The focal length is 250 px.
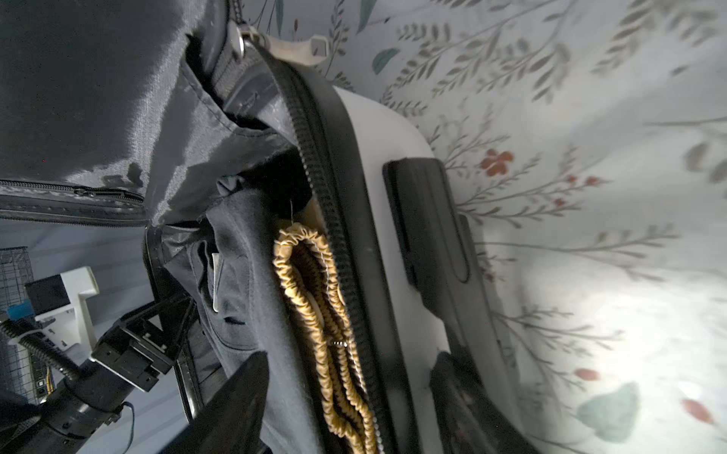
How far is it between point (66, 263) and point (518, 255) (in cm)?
85.0

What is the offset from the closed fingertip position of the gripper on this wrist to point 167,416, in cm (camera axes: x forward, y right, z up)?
(54.3, -45.7, -40.8)

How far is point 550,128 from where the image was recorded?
11.5 cm

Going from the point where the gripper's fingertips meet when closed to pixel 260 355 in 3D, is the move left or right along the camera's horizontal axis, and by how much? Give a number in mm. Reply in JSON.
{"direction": "left", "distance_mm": 30}

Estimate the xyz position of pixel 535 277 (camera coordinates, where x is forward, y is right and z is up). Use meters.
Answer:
(0.128, 0.093, -0.026)

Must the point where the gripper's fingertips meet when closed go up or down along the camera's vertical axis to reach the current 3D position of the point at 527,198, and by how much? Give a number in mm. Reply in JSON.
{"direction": "up", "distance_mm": 61}

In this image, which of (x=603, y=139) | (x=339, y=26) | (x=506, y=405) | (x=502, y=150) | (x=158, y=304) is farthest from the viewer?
(x=158, y=304)

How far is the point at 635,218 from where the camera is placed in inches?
3.95

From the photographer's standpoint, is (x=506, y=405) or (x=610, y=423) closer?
(x=506, y=405)

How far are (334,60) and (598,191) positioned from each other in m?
0.186

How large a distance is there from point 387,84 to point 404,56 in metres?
0.019

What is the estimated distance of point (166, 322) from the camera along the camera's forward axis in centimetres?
30.4

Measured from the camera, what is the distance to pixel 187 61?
110 millimetres

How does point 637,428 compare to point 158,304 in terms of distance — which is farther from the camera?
point 158,304

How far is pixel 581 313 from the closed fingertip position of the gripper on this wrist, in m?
0.110

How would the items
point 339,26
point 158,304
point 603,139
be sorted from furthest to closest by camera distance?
point 158,304, point 339,26, point 603,139

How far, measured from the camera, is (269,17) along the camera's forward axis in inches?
10.17

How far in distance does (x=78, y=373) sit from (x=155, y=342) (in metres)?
0.066

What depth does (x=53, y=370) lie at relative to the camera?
0.842 ft

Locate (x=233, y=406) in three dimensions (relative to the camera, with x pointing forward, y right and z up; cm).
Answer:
(6.6, -3.0, -4.5)

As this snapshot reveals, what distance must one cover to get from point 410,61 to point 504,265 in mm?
126

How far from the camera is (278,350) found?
13.0 centimetres

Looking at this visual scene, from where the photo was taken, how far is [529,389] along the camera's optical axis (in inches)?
5.43

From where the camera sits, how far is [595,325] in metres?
0.114

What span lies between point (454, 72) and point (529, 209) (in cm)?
7.9

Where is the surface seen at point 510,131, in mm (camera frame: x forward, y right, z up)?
(126, 79, 42)

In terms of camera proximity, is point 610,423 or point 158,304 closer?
point 610,423
